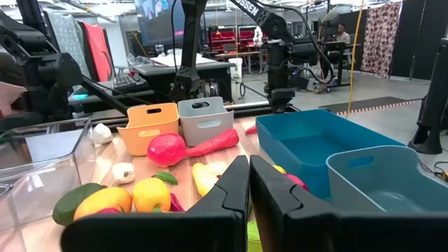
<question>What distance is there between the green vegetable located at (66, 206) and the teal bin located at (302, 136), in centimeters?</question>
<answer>About 51.6cm.</answer>
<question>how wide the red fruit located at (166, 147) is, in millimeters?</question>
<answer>About 79mm.</answer>
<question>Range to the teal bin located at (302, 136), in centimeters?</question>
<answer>About 59.9cm.</answer>
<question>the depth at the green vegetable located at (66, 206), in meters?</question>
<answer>About 0.312m.</answer>
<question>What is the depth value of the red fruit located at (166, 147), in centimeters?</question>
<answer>About 47.2cm.</answer>
